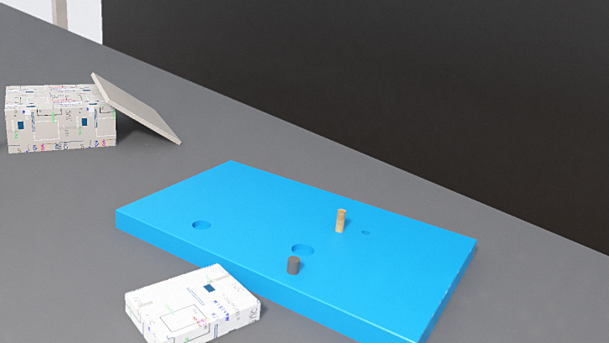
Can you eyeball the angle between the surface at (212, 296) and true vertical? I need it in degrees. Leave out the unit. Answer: 90
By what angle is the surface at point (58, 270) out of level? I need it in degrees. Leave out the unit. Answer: 0
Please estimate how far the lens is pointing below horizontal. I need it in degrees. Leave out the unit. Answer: 22
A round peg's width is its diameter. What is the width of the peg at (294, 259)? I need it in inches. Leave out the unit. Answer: 0.3
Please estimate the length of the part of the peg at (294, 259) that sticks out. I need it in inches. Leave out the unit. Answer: 0.3
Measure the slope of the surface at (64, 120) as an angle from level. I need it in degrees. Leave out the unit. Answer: 90
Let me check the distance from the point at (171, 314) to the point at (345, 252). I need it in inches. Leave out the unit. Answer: 4.7
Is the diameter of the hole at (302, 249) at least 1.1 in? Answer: No
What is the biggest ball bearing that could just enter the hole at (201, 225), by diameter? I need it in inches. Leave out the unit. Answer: 0.5
